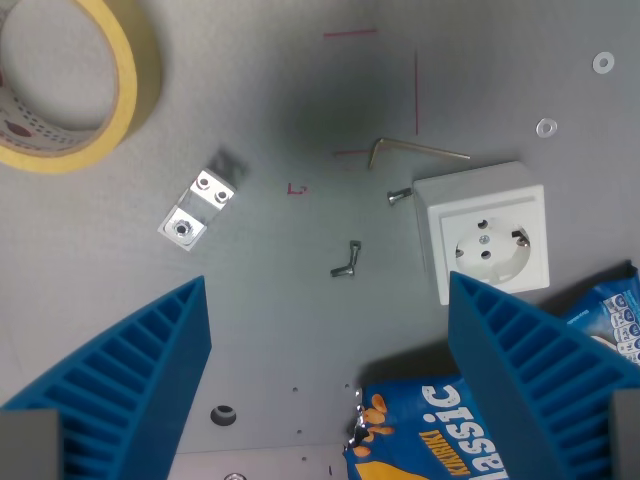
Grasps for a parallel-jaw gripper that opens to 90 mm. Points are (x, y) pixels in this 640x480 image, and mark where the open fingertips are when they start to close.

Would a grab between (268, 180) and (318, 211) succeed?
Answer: No

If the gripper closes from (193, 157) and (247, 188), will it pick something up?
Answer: Yes

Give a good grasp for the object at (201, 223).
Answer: [[168, 178], [232, 221]]

